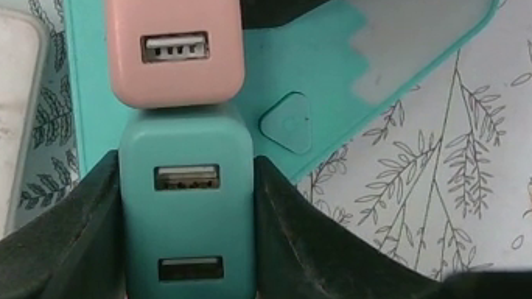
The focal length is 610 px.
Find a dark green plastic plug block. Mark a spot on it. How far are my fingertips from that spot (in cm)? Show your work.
Where the fingertips would meet: pixel (190, 168), depth ≈ 14.9 cm
Dark green plastic plug block: pixel (189, 256), depth ≈ 12.0 cm
Forward = object depth − fingertip depth = 12.0 − 14.9 = -2.9 cm
Right of the fingertips ≈ 0.0 cm
Down from the fingertips ≈ 1.3 cm
Distance = √(forward² + right² + down²) = √((-2.9)² + 0.0² + 1.3²) = 3.2 cm
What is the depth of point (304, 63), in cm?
16.0
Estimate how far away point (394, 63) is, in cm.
16.1
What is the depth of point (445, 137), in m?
0.219
